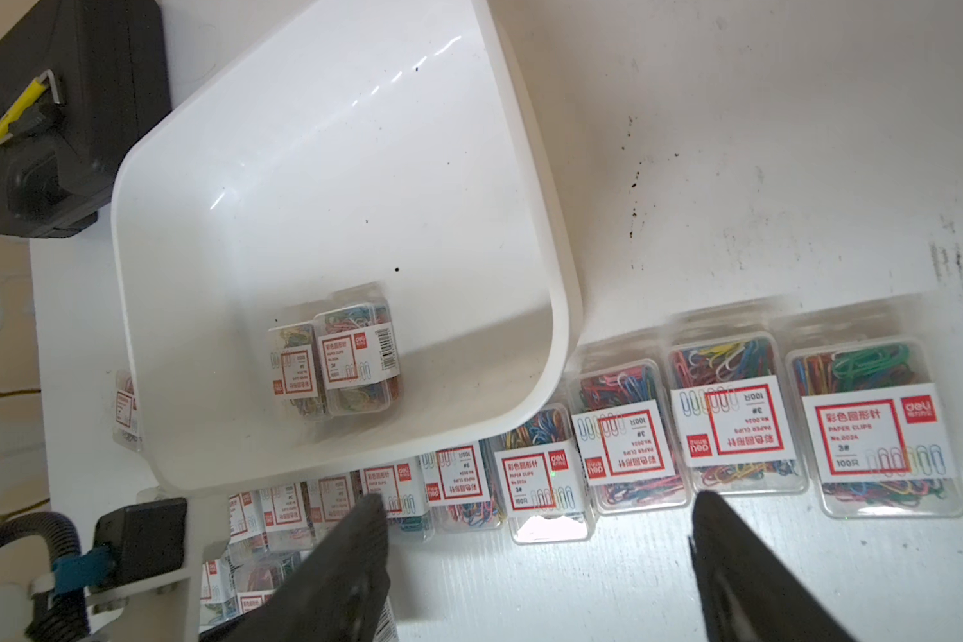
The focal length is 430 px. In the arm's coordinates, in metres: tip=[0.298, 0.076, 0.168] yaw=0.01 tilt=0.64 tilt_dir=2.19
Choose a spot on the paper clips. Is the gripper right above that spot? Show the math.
Paper clips: pixel (741, 418)
Where the gripper would land: (642, 393)
Offset right in the image ≈ 0.046 m
Offset up in the image ≈ -0.006 m
Image right, in the arm's axes = (cos(yaw), sin(yaw)) = (cos(0.01), sin(0.01)) = (1.000, 0.010)
Image up, in the arm's axes = (-sin(yaw), cos(yaw)) = (-0.010, 1.000)
Move = offset right × image right + offset up × image up = 0.046 × (1.000, 0.010) + (-0.006) × (-0.010, 1.000) = (0.046, -0.006) m
New position = tip + move = (0.298, 0.076) + (0.046, -0.006) = (0.344, 0.070) m
Length of the move = √(0.046² + (-0.006)²) = 0.046 m
Lined up (within 0.02 m)? 0.046 ≥ 0.02, so no
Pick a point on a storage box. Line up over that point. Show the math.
Storage box: pixel (320, 165)
Where the gripper would land: (642, 393)
Offset right in the image ≈ -0.251 m
Offset up in the image ≈ 0.142 m
Image right, in the arm's axes = (cos(yaw), sin(yaw)) = (cos(0.01), sin(0.01)) = (1.000, 0.010)
Image up, in the arm's axes = (-sin(yaw), cos(yaw)) = (-0.010, 1.000)
Move = offset right × image right + offset up × image up = -0.251 × (1.000, 0.010) + 0.142 × (-0.010, 1.000) = (-0.252, 0.139) m
New position = tip + move = (0.298, 0.076) + (-0.252, 0.139) = (0.046, 0.215) m
Length of the move = √((-0.252)² + 0.139²) = 0.288 m
Lined up to begin with (within 0.02 m)? 0.288 ≥ 0.02, so no
